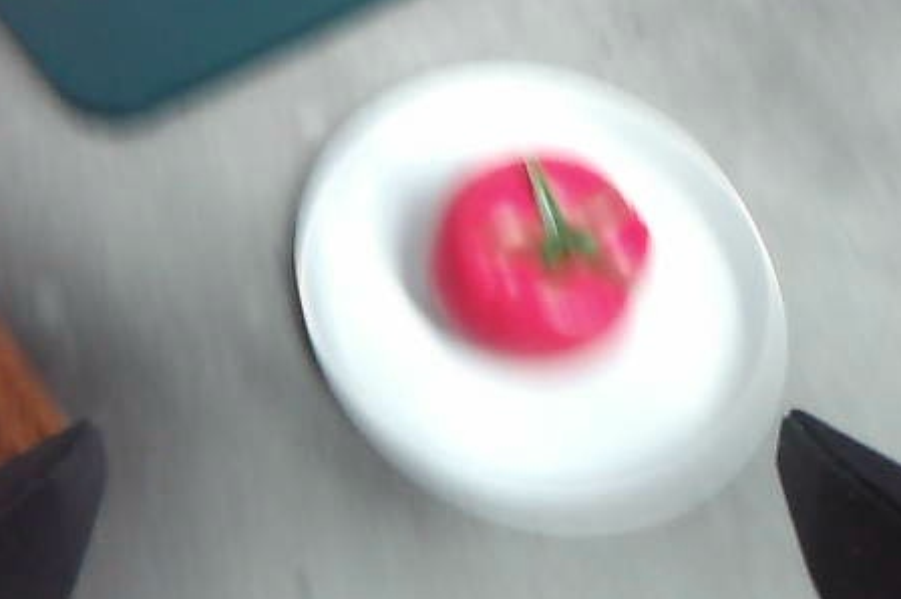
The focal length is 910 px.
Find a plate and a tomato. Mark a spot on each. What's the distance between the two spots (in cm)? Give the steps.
Plate: at (393, 344), depth ≈ 33.6 cm
Tomato: at (546, 254), depth ≈ 30.6 cm
Offset across the image ≈ 6.3 cm
Depth offset = 33.6 - 30.6 = 3.0 cm
Straight-line distance = √(offset across the image² + depth offset²) = √(6.3² + 3.0²) = 7.0 cm
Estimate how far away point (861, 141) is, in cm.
43.7
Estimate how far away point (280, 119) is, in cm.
37.9
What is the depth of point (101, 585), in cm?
28.2
